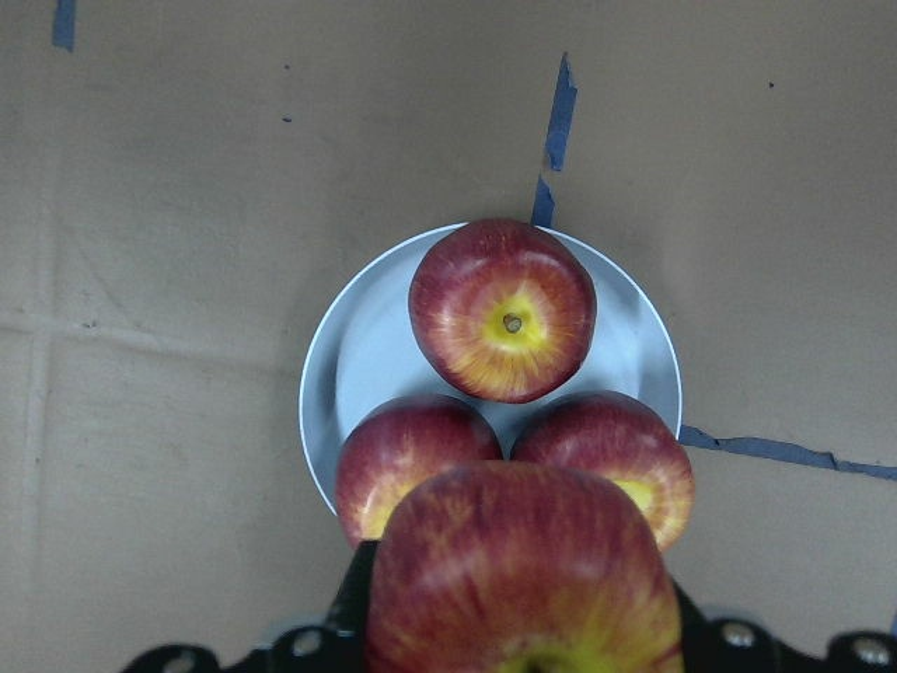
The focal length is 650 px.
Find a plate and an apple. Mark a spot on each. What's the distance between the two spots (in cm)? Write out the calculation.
Plate: pixel (366, 361), depth ~ 32.1 cm
Apple: pixel (502, 302), depth ~ 24.8 cm
Offset across the image ~ 6.7 cm
Depth offset = 32.1 - 24.8 = 7.3 cm
Total distance = sqrt(offset across the image**2 + depth offset**2) = sqrt(6.7**2 + 7.3**2) = 9.9 cm
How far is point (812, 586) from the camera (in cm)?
34.9
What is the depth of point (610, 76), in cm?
30.2
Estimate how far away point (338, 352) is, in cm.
31.8
